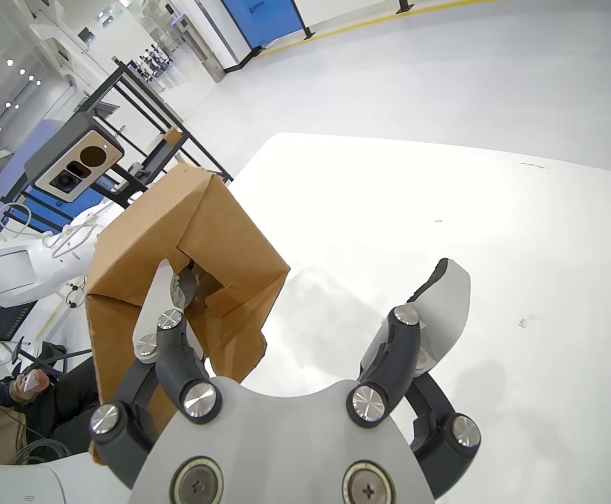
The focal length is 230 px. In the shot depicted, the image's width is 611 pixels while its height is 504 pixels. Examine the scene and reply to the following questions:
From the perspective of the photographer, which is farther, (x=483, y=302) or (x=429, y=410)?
(x=483, y=302)

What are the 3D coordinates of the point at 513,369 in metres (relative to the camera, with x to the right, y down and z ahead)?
(0.236, 0.127, 0.212)

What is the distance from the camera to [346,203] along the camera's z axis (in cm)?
44.0

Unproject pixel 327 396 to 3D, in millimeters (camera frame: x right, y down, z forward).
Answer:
(11, 41, 61)

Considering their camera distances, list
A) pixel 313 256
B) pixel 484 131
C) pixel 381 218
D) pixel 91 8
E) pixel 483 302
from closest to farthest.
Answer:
pixel 483 302 → pixel 381 218 → pixel 313 256 → pixel 484 131 → pixel 91 8

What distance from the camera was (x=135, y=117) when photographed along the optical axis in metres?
3.079

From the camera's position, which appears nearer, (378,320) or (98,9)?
(378,320)

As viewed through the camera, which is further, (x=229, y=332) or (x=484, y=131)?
(x=484, y=131)

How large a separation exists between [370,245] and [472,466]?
0.281m

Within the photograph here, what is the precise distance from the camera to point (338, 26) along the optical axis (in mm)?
2571

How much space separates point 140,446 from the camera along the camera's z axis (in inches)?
2.43

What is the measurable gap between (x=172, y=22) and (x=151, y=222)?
4.999 metres

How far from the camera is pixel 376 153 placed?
459 mm

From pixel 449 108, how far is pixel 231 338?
1677 mm

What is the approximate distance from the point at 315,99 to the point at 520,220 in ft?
7.330

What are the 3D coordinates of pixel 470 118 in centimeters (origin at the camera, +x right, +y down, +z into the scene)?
(97.6, -68.0, 111.3)

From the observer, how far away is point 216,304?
6.32 inches

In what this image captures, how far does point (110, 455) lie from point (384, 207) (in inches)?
16.31

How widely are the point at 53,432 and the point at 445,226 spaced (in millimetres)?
1485

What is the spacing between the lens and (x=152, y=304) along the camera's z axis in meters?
0.097

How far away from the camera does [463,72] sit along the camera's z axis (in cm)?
127.4

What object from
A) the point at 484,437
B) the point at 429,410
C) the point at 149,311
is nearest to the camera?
the point at 429,410

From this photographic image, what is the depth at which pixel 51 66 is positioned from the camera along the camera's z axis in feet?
11.465
